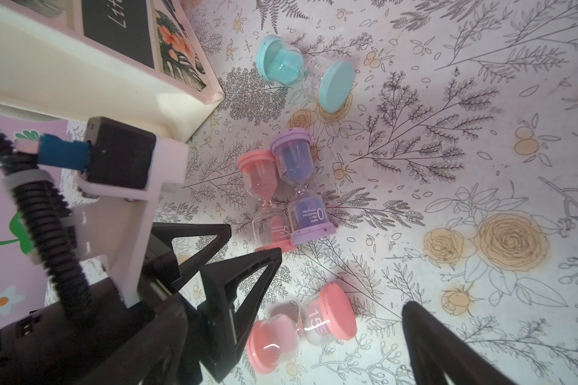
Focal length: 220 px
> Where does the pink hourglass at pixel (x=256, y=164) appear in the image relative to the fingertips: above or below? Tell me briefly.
In the image, the pink hourglass at pixel (x=256, y=164) is above the fingertips.
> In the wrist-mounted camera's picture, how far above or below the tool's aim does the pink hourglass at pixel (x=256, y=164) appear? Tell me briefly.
About 0.9 centimetres up.
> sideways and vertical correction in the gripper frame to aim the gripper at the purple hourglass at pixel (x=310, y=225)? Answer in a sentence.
Move the gripper 1.5 centimetres to the right and 2.3 centimetres down.
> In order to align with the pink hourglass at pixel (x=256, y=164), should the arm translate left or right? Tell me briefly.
Easy: left.
